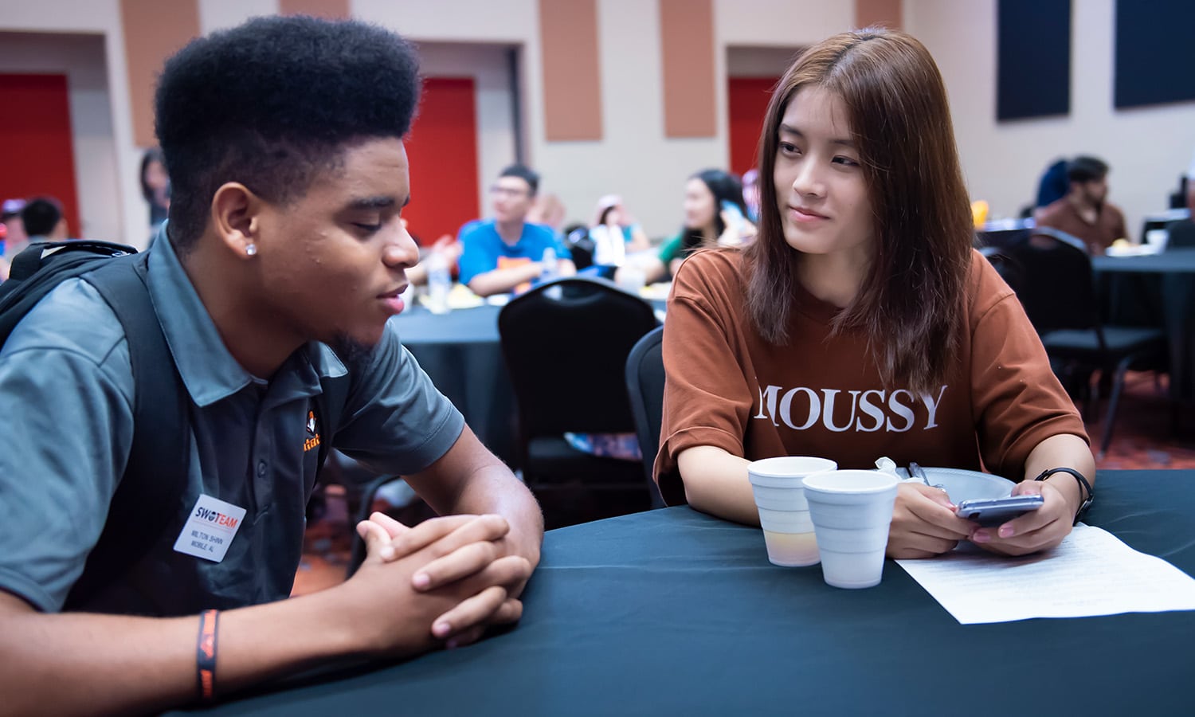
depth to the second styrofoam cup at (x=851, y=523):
1018 mm
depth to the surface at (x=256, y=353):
1095 mm
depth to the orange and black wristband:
890 mm
